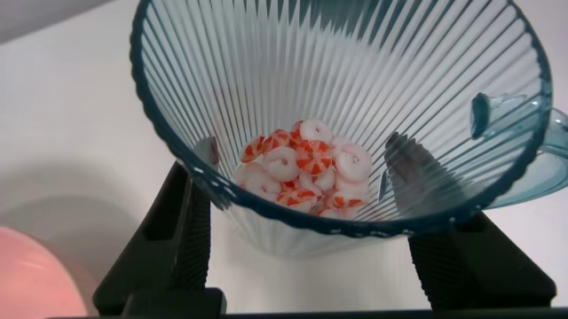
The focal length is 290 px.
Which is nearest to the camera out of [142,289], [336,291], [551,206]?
[142,289]

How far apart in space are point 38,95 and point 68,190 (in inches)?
3.69

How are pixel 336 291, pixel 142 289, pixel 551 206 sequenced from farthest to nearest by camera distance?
pixel 551 206 > pixel 336 291 > pixel 142 289

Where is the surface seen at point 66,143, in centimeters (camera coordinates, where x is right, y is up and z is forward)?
(-17.2, 1.2, 23.0)

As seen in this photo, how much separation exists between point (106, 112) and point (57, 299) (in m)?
0.142

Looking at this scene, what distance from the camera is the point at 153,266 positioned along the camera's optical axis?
6.8 cm

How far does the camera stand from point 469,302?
0.226 feet

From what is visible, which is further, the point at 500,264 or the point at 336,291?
the point at 336,291

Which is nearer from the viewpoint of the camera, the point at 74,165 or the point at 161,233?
the point at 161,233

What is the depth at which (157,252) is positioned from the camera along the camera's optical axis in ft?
0.234

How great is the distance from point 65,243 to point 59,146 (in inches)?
3.07

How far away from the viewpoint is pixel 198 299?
0.061 meters

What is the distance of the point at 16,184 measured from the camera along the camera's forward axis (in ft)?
0.712

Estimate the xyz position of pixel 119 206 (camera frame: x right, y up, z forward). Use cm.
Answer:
(-12.2, -3.7, 21.8)

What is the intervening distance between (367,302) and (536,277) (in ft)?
0.540

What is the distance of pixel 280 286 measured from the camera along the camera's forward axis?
0.208 m

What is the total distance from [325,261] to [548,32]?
35.4 centimetres

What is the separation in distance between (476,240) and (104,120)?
264 mm

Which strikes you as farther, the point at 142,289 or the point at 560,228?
the point at 560,228

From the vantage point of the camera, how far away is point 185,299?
6.1 cm

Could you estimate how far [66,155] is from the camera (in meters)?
0.227

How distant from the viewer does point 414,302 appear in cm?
21.2

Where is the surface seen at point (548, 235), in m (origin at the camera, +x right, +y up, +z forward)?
(0.226, -0.064, 0.238)
